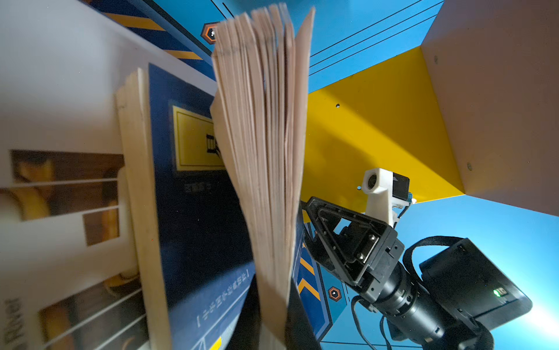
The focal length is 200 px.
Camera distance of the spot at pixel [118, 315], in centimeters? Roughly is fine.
Approximately 8 centimeters.

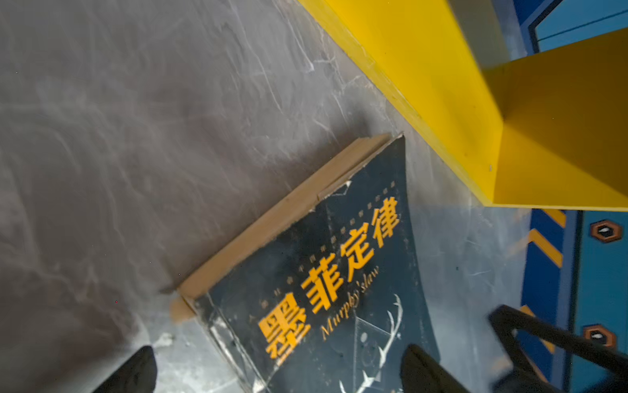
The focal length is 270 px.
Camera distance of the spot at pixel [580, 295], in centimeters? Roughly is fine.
Approximately 60 centimeters.

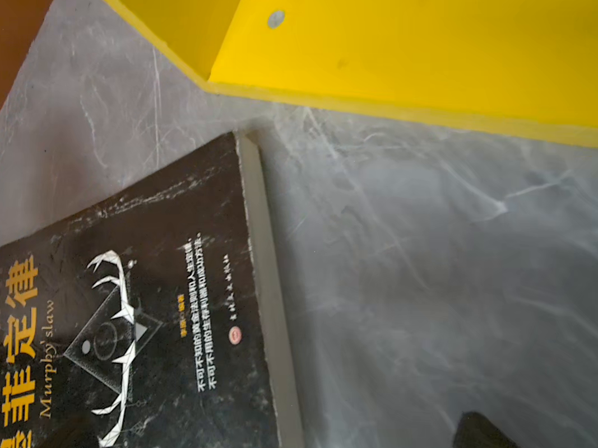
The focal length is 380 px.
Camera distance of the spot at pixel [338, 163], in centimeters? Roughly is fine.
Approximately 17 centimeters.

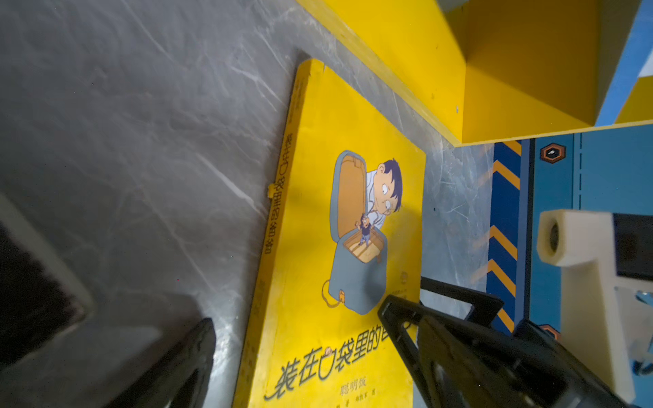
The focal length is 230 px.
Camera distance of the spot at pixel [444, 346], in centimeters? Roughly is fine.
Approximately 8 centimeters.

